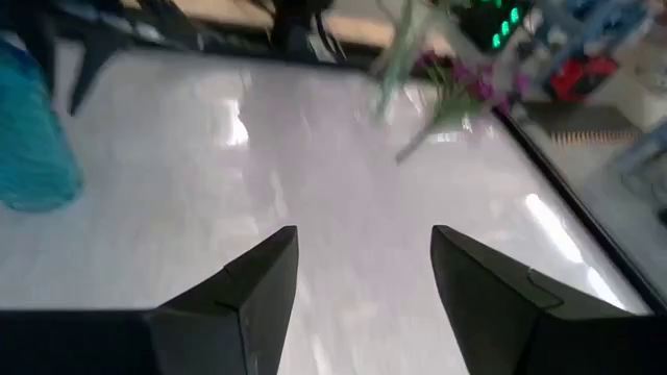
Query: fingers to the teal vase located at 36,135 how far
No need to be exact.
Result: About 249 mm
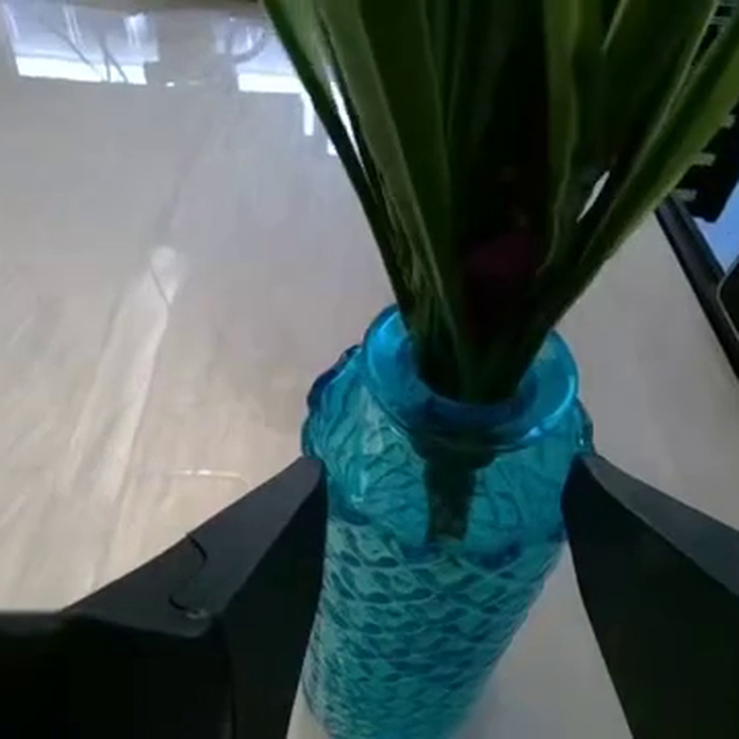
Query: fingers to the blue textured vase located at 438,565 how far
No need to be exact.
Result: About 12 mm
